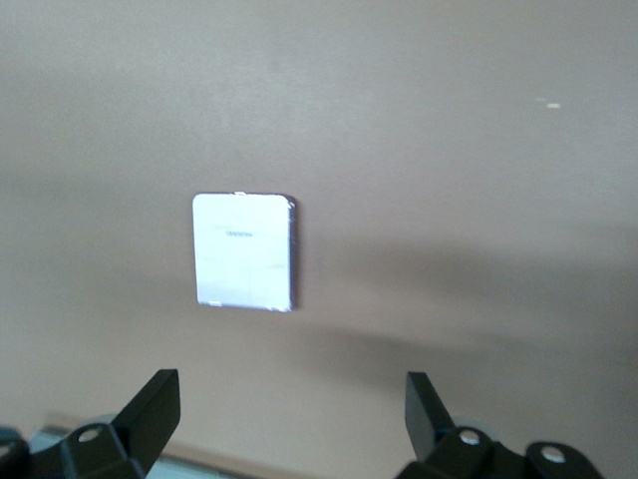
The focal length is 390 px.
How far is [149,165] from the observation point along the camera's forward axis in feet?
0.967

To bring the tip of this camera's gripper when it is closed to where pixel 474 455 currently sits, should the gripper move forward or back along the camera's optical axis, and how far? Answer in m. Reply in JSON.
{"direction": "back", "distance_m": 0.066}

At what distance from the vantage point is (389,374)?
0.964ft

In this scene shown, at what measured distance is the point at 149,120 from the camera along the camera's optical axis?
289mm

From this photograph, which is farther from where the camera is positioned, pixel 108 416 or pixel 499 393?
pixel 108 416

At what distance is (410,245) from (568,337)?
129mm

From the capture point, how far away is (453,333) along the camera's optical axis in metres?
0.281

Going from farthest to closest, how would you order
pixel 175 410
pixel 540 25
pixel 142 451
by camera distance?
pixel 540 25 → pixel 175 410 → pixel 142 451

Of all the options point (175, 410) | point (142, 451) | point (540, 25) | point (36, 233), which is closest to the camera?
point (142, 451)

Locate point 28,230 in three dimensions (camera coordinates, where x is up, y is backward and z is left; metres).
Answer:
(0.009, -0.321, 0.246)

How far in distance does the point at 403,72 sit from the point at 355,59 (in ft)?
0.110

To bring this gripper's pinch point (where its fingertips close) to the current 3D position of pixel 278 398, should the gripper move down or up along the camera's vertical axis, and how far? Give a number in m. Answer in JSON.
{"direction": "down", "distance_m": 0.068}

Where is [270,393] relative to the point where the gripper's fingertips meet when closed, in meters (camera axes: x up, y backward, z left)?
(-0.064, -0.148, 0.031)

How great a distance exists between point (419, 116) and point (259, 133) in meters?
0.112

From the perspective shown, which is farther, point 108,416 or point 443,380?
point 108,416

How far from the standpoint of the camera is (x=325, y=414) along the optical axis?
0.308 meters

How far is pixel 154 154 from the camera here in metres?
0.293

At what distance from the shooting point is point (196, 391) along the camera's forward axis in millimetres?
322

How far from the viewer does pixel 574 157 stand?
0.819 feet

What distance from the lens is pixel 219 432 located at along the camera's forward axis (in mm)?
325

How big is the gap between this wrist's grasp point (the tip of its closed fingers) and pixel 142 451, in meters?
0.064

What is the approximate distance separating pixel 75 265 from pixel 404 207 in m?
0.272

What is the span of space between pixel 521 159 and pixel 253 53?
0.646 ft

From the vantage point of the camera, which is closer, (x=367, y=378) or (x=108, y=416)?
(x=367, y=378)

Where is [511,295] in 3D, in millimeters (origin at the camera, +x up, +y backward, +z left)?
(-39, -270, -134)

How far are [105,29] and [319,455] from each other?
369mm

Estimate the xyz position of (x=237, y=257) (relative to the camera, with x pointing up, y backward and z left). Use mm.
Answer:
(-13, -290, 63)
